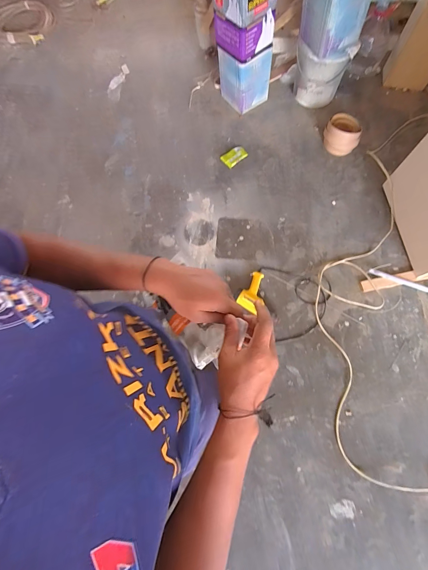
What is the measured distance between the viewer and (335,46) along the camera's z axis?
127.3 centimetres

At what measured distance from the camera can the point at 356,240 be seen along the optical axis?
1428mm

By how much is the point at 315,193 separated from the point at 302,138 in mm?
424

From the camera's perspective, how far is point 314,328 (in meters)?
1.36

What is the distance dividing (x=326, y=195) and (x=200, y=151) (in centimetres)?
82.2

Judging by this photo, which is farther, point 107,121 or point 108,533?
point 107,121

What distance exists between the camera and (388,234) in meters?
1.41

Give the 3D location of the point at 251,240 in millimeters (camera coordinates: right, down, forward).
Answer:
(212, -264, 1497)

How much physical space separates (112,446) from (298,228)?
1.43 metres

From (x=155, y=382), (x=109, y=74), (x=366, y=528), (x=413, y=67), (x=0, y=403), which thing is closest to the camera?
(x=0, y=403)

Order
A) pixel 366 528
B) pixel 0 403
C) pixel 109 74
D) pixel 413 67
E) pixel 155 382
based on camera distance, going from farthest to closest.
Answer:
pixel 109 74
pixel 413 67
pixel 366 528
pixel 155 382
pixel 0 403

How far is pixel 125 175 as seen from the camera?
1.64 metres

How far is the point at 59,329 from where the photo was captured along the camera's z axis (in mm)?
257

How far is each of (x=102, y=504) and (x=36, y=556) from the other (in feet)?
0.14

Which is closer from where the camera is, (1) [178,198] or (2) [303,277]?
(2) [303,277]

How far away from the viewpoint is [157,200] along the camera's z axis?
1.59 meters

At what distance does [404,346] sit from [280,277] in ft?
2.15

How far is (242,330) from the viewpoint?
42.0cm

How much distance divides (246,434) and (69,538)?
219mm

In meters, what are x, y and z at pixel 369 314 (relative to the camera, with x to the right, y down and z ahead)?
(0.766, 0.125, 1.347)

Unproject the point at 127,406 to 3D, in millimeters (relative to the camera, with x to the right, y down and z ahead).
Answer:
(-78, 107, 284)

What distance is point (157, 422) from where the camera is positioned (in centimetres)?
30.3

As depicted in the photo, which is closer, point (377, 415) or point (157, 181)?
point (377, 415)
